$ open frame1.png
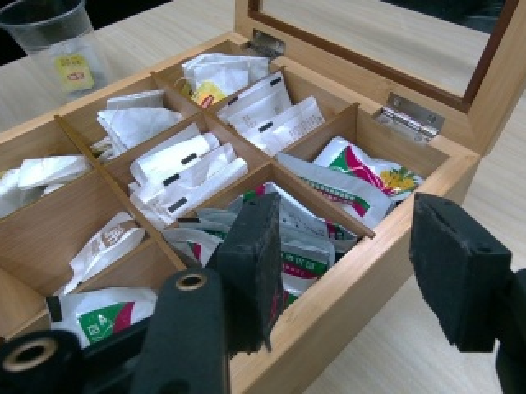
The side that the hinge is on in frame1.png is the right.
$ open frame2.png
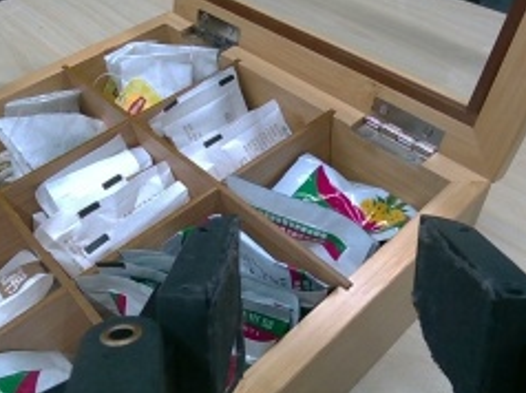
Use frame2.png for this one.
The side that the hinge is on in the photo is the right.
